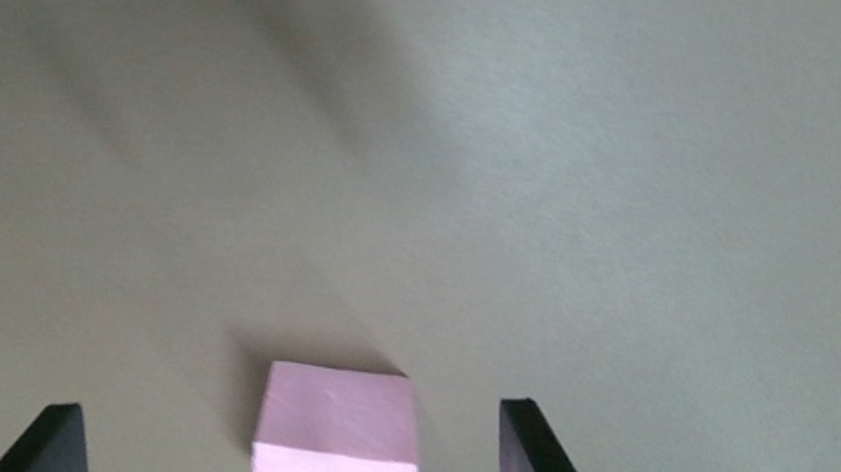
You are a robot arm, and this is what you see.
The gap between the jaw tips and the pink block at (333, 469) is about 5 inches.
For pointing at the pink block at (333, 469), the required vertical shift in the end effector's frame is down.
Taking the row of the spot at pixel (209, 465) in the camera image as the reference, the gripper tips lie above it.
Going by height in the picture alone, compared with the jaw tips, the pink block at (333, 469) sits lower.
